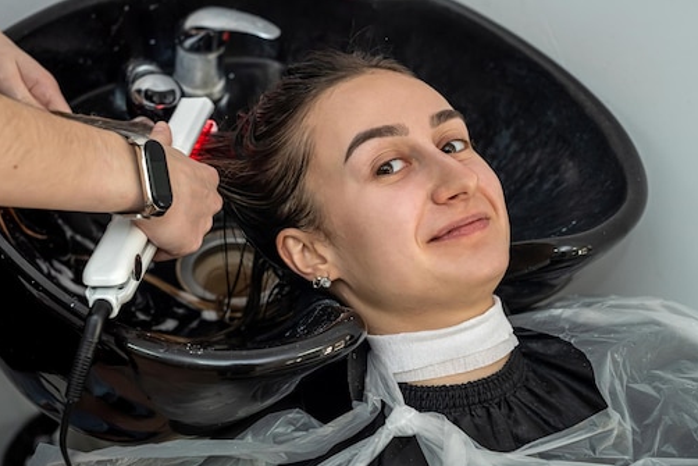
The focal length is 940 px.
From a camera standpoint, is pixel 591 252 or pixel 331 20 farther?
pixel 331 20

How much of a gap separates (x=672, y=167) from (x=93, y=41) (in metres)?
0.82

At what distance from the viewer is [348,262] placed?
41.7 inches

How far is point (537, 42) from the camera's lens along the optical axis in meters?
1.36

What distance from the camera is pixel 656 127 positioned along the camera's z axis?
1258mm

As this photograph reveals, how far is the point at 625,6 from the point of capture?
4.09 feet

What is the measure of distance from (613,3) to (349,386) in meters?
0.63

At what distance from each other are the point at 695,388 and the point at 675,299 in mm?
219

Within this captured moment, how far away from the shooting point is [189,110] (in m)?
1.08

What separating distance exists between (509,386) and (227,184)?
0.41 meters

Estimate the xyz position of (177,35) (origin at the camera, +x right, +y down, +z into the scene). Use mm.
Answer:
(-240, -276, 1303)

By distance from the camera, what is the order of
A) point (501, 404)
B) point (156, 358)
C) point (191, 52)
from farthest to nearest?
point (191, 52) → point (501, 404) → point (156, 358)

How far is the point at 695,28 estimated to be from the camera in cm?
118

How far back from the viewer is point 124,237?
2.90 ft

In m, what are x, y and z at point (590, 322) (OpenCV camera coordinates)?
(0.31, 0.11, 1.20)

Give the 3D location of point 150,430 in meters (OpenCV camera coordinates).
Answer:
(-0.21, 0.21, 0.98)

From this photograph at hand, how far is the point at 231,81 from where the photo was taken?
1.37m

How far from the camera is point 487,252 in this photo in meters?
1.01

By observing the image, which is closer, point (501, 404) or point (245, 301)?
point (501, 404)

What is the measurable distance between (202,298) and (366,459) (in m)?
0.39

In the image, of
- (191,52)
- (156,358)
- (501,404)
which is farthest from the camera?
(191,52)

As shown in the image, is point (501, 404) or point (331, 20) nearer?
point (501, 404)

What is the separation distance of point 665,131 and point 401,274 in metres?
0.47
